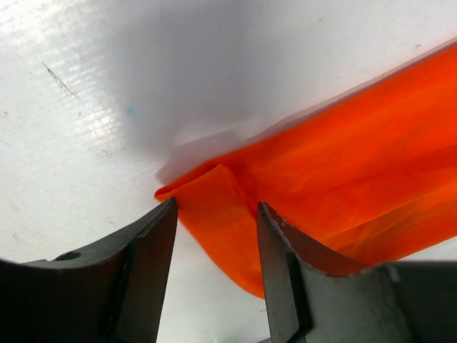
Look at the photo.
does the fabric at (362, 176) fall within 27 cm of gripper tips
Yep.
